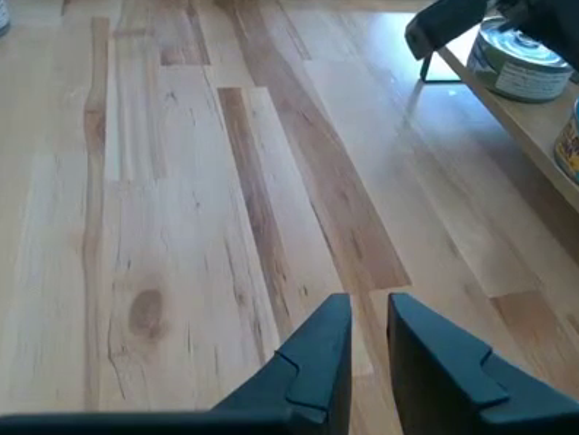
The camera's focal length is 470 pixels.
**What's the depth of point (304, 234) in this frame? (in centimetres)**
30.6

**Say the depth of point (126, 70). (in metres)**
0.424

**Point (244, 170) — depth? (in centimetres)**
34.5

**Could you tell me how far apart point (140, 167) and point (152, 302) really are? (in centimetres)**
11.4

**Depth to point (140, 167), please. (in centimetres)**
33.7

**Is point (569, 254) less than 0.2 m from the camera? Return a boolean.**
false

